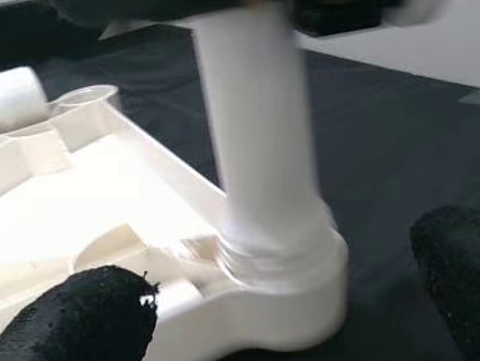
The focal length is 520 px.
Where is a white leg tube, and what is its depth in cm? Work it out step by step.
Position in the image: (277, 226)
Edges: (216, 153), (311, 136)
Apparent size = √((311 - 216)² + (153 - 136)²) = 97 px
Physical size ≈ 3.5 cm
Distance = focal length · physical size / apparent size = 520 · 3.5 / 97 = 18.8 cm
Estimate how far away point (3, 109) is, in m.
0.42
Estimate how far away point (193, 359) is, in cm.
21.9
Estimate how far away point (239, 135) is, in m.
0.18
